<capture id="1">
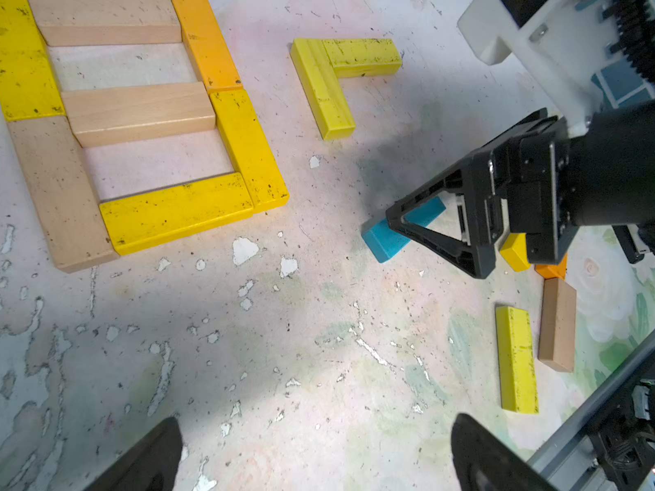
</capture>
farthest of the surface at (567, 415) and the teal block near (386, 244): the surface at (567, 415)
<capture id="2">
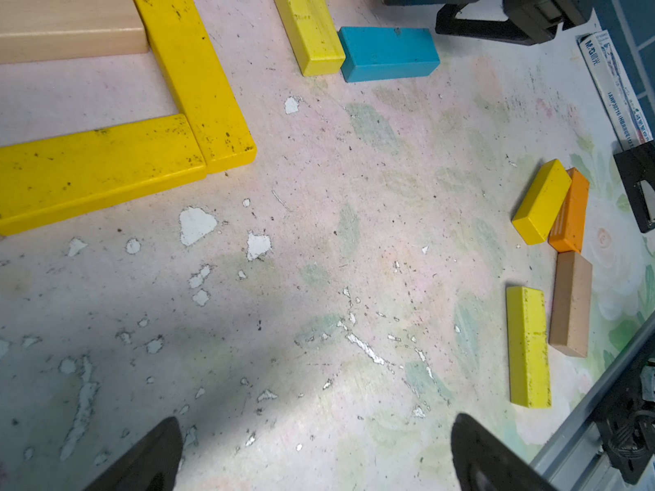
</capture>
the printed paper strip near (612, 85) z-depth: 0.39 m
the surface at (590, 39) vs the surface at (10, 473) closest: the surface at (10, 473)
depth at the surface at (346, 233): 0.19 m
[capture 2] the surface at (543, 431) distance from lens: 0.23 m
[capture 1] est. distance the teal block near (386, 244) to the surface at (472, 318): 0.12 m
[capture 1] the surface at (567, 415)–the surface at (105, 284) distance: 0.42 m
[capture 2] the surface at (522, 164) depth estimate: 0.29 m
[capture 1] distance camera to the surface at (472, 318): 0.27 m
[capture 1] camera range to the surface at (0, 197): 0.16 m
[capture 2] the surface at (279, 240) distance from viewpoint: 0.17 m
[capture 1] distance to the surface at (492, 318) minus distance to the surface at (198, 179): 0.07 m
